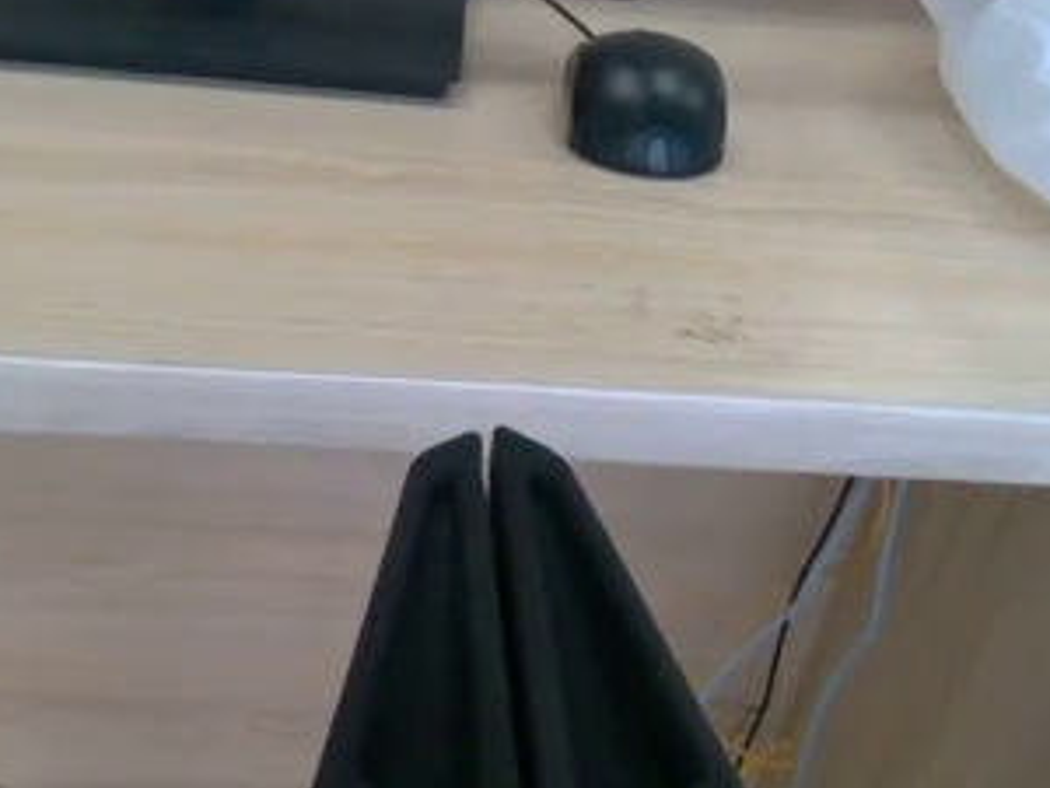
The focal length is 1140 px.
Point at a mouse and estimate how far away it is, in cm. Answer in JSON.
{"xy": [642, 75], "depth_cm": 35.1}
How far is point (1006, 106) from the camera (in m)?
0.344
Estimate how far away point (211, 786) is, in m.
1.034
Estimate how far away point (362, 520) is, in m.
0.843
